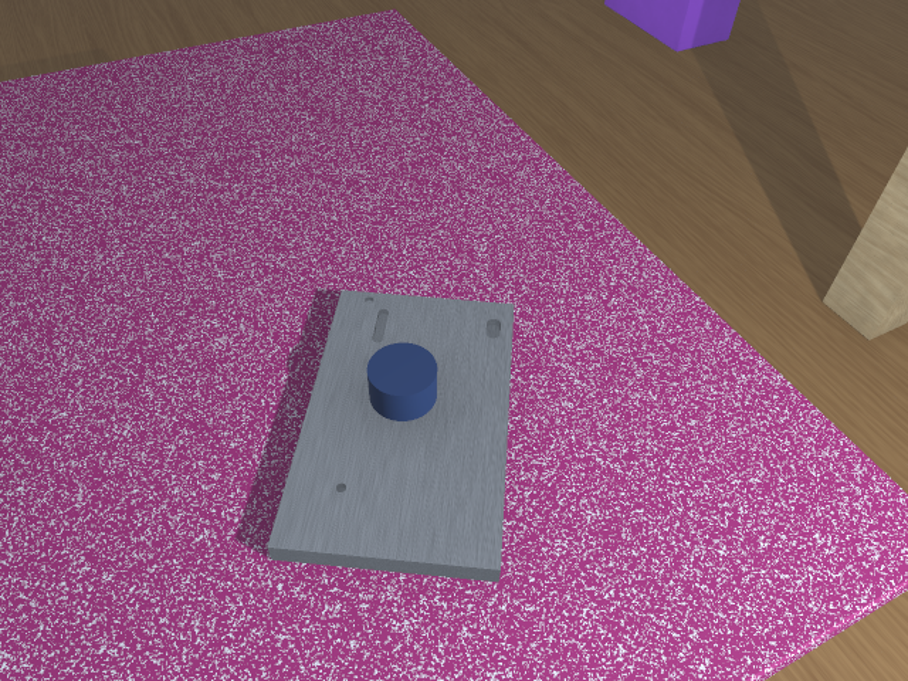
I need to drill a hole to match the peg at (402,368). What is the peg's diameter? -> approximately 4.6 centimeters
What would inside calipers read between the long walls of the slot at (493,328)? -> approximately 1.1 centimeters
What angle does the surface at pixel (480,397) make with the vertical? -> approximately 90°
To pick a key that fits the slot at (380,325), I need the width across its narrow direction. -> approximately 0.8 centimeters
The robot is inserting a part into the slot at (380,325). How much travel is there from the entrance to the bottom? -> approximately 0.5 centimeters
